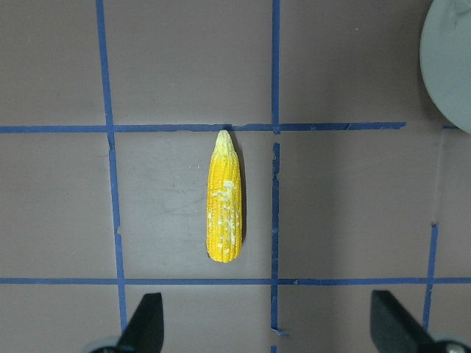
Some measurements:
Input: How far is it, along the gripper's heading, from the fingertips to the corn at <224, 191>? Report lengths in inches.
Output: About 11.9 in.
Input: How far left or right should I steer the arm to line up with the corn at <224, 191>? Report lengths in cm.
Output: About 3.0 cm left, I think.
